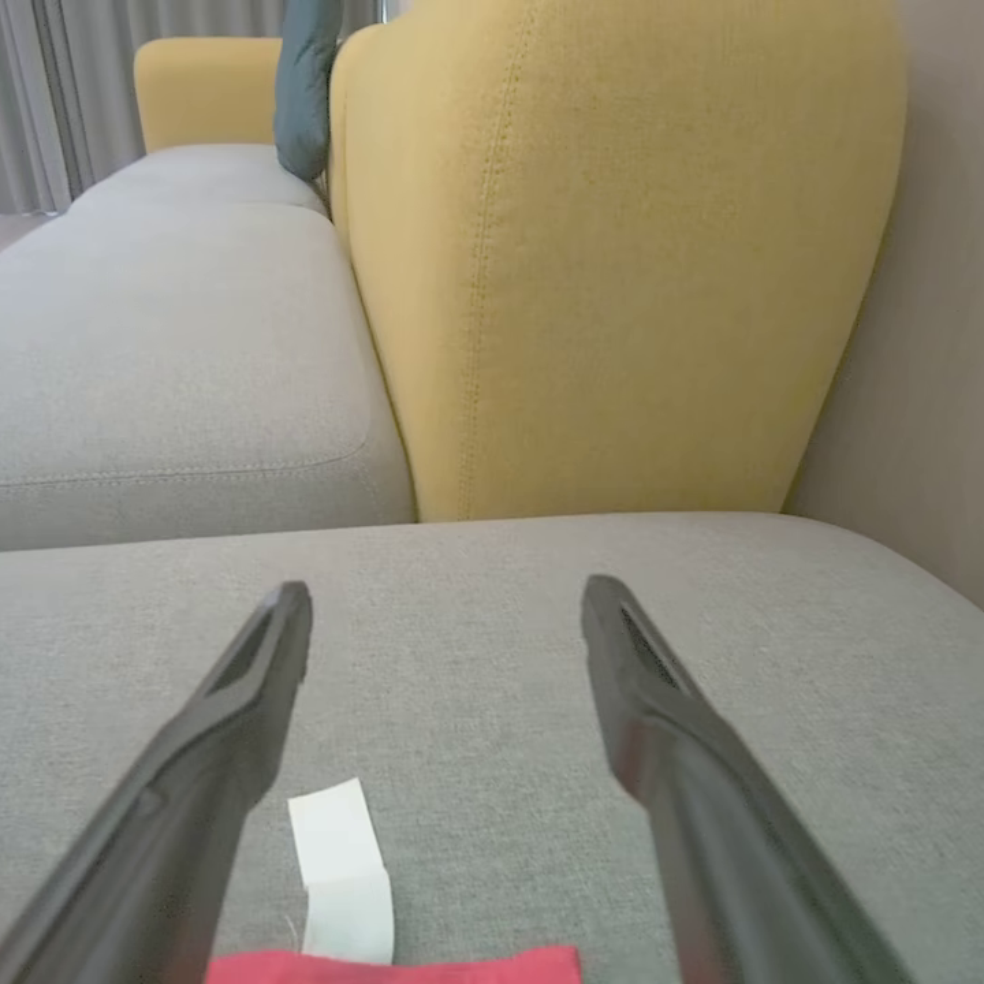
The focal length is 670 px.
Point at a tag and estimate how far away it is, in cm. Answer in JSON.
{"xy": [342, 853], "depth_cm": 21.5}
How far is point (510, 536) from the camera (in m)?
0.400
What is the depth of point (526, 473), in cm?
49.8
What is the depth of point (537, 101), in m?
0.375
